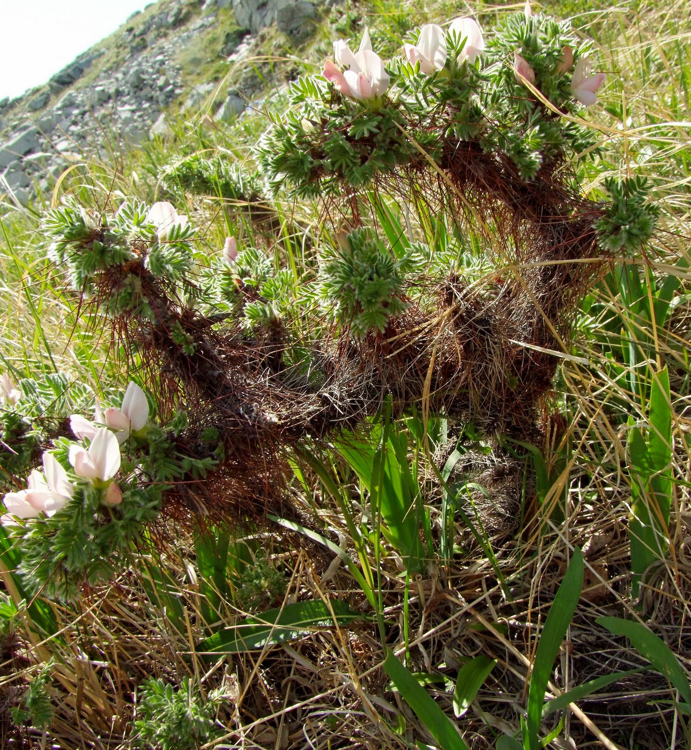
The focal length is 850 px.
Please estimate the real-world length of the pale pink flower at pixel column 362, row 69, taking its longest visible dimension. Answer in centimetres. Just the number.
2.7
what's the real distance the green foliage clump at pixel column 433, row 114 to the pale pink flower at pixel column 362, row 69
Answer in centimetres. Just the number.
3.8
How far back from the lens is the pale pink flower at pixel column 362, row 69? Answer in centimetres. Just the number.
34.4
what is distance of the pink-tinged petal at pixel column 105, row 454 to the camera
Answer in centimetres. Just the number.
34.1
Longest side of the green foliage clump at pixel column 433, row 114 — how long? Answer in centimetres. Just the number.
13.6
